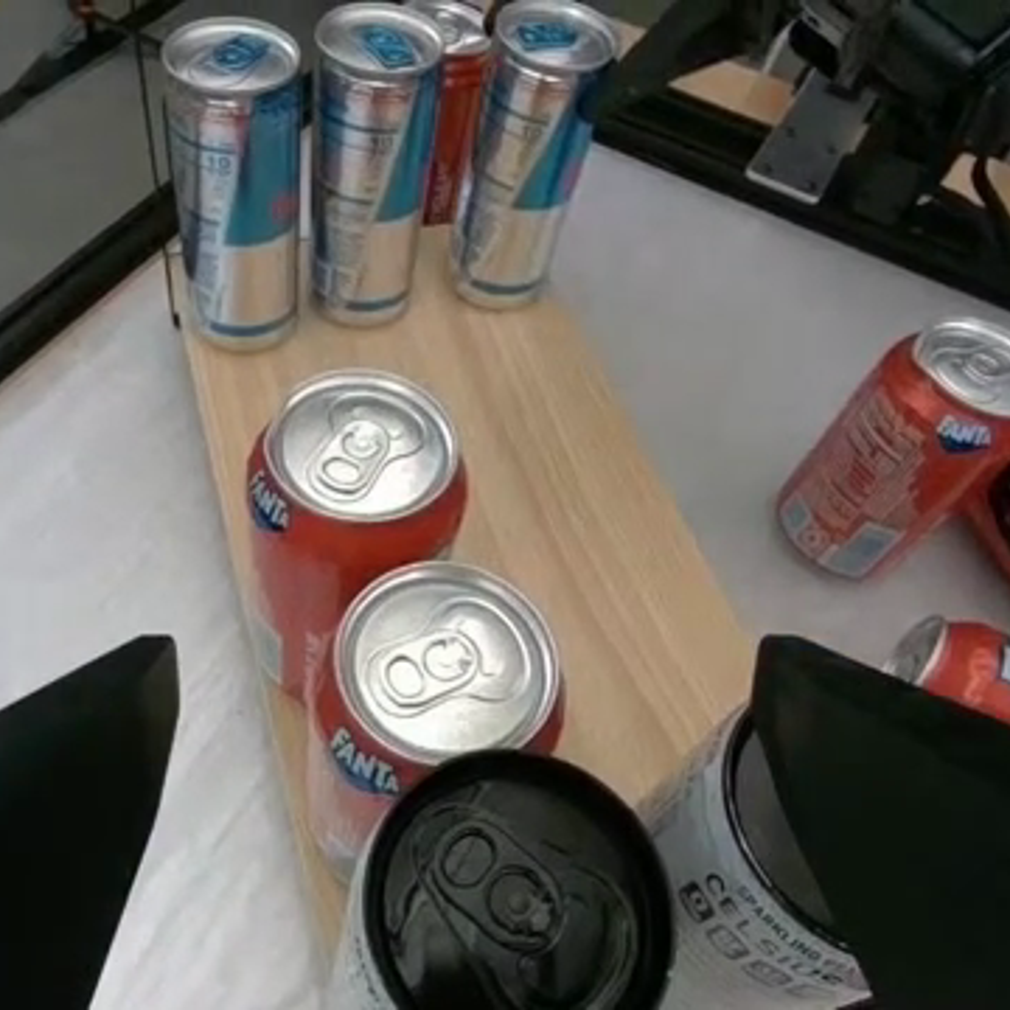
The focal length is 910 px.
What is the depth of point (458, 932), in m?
0.152
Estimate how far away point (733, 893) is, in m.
0.166
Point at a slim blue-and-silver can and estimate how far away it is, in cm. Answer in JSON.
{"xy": [234, 99], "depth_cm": 33.1}
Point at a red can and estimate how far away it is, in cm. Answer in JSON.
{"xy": [357, 472], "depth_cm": 24.6}
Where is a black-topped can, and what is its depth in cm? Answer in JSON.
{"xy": [509, 916], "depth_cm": 15.4}
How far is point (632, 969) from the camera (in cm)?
15.1
